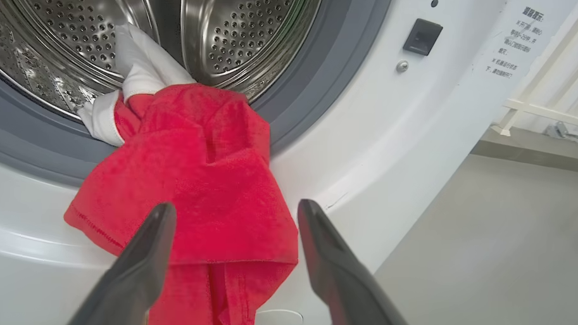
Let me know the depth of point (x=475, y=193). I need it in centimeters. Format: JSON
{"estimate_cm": 122.4}
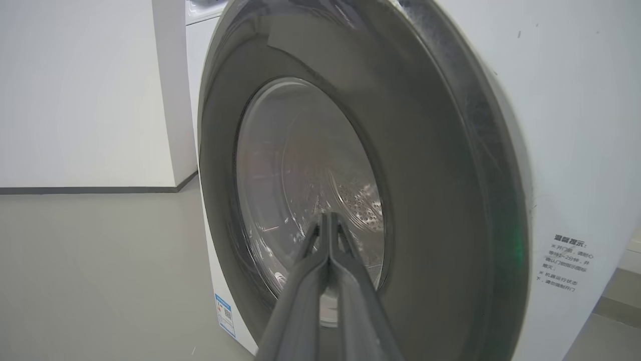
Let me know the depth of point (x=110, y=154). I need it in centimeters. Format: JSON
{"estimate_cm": 119.9}
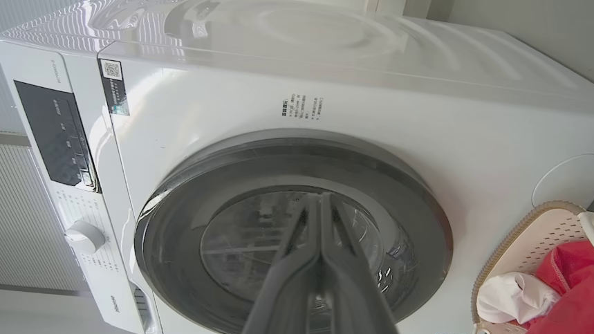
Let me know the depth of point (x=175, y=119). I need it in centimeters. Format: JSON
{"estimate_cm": 43.8}
